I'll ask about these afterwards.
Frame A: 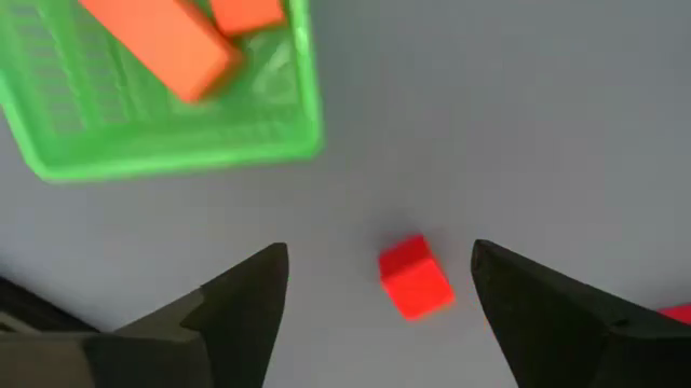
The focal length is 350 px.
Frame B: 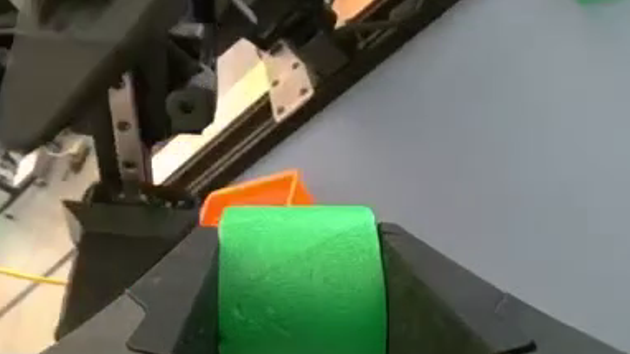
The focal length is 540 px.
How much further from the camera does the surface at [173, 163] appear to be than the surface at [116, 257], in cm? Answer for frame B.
47.4
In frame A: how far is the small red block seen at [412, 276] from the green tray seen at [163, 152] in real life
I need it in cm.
13.4
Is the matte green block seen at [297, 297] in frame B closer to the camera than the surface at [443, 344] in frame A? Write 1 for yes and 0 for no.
1
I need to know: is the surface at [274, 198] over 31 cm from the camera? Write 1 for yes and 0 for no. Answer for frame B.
1
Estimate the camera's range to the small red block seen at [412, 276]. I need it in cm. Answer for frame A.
18.8
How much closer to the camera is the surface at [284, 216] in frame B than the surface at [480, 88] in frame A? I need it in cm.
7.9
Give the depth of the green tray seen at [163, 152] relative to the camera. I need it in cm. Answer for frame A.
14.4
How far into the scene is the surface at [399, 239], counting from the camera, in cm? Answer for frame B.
10.0
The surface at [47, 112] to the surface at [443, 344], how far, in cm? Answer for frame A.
25.0
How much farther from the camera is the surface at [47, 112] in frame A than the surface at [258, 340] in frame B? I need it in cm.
4.2
